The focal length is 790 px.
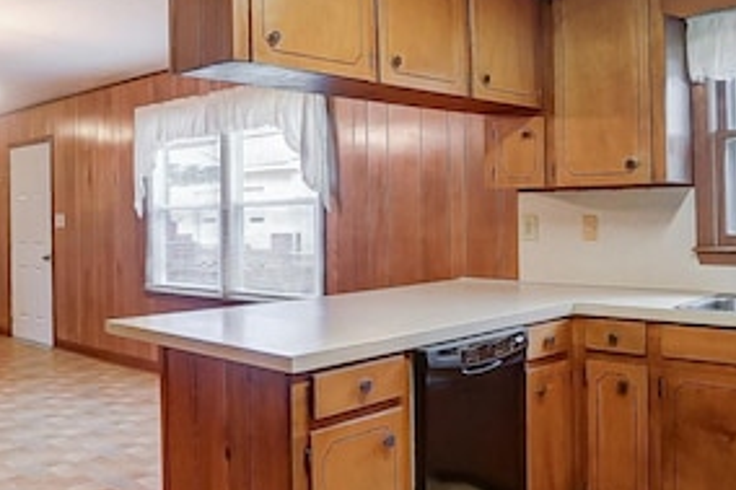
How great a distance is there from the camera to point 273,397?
2.04 m

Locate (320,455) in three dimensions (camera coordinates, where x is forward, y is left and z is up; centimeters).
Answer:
(207, 13, -54)

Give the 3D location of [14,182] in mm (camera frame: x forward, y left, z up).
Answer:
(7587, 3594, 631)

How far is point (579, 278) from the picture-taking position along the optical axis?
3721 mm

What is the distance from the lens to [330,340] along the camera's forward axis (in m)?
2.15

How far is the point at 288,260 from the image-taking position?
494 cm

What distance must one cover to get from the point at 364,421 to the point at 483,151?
1.99m

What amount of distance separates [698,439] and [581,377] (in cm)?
44

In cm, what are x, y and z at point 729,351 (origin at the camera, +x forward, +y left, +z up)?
(283, -118, -35)

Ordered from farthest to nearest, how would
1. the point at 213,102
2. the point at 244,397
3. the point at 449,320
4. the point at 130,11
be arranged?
the point at 213,102
the point at 130,11
the point at 449,320
the point at 244,397

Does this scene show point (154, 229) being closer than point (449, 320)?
No

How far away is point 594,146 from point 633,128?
175 millimetres

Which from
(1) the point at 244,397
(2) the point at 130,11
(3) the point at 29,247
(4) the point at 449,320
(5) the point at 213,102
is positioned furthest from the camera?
(3) the point at 29,247

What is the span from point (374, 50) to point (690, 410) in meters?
1.66

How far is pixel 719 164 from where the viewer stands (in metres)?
3.39

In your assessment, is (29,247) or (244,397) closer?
(244,397)

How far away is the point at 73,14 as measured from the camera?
423 centimetres

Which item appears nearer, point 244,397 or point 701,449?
point 244,397

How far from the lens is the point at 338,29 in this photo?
2565mm

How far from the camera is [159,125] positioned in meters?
5.66

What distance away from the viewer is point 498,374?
270 cm

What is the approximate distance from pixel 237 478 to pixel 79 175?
5.19 meters

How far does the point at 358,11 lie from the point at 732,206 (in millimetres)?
1763
